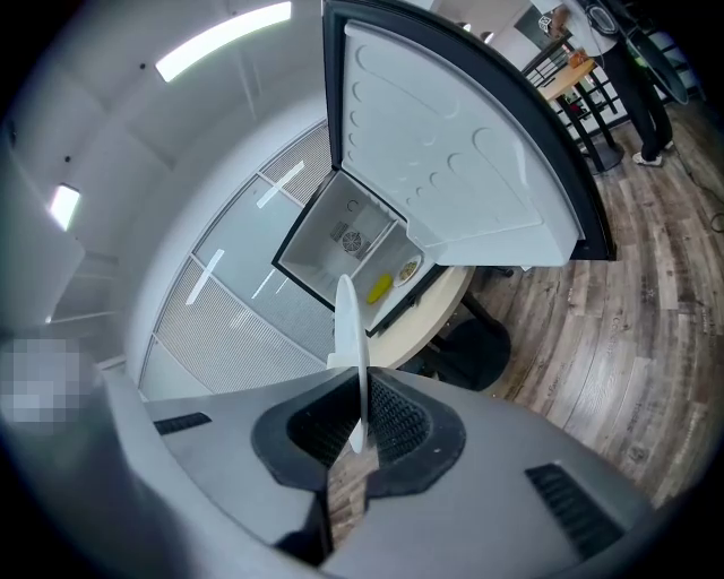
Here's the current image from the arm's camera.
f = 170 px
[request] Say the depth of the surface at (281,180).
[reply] 1568 millimeters.
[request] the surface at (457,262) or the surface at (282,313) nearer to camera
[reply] The surface at (457,262).
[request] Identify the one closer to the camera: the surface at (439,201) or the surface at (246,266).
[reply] The surface at (439,201).
